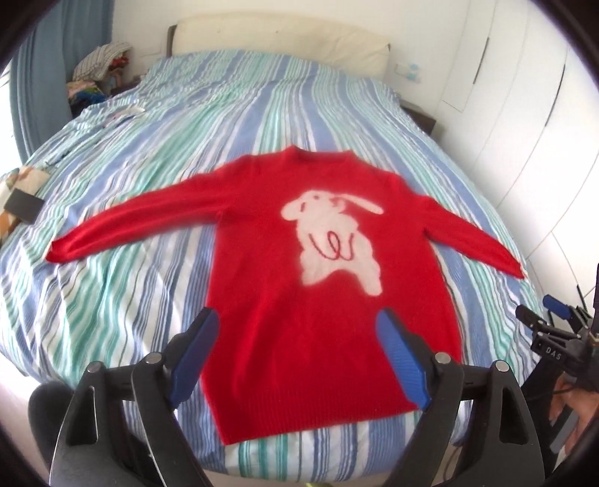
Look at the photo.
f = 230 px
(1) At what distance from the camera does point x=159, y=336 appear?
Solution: 8.3 in
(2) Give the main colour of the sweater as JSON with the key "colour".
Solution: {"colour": "red"}
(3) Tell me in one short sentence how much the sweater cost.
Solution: I can't tell the sweater's price from the photo.
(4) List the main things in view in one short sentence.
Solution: A sweater lies on a bed with striped bedding, with a curtain, cabinet doors, and black and blue gripper parts also in view.
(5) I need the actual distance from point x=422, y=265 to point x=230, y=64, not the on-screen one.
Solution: 61.1 in
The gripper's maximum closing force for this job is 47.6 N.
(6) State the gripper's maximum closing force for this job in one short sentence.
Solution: The maximum closing force is 47.6 N.
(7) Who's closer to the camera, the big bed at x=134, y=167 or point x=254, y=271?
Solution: point x=254, y=271
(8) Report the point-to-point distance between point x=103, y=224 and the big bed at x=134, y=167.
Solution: 7.2 in
